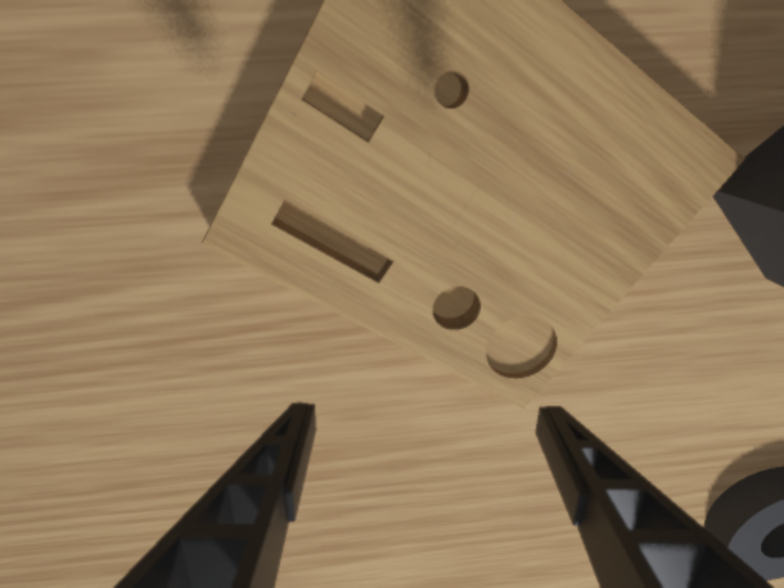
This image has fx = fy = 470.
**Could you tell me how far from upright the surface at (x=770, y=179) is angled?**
About 0°

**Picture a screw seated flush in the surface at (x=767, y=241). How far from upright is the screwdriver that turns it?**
About 90°

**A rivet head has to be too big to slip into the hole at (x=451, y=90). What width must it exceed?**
About 1.2 cm

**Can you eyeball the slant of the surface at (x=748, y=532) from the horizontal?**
About 1°

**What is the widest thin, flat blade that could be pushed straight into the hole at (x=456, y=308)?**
About 2.0 cm

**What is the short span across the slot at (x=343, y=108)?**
About 1.0 cm

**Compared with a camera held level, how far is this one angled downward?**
About 65°

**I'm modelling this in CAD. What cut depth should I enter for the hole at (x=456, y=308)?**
About 1.1 cm

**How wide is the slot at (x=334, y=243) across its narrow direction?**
About 1.1 cm

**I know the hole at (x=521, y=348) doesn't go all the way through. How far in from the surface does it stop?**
About 0.4 cm

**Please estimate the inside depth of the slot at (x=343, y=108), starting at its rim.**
About 0.7 cm

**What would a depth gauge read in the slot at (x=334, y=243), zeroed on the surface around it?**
About 1.0 cm

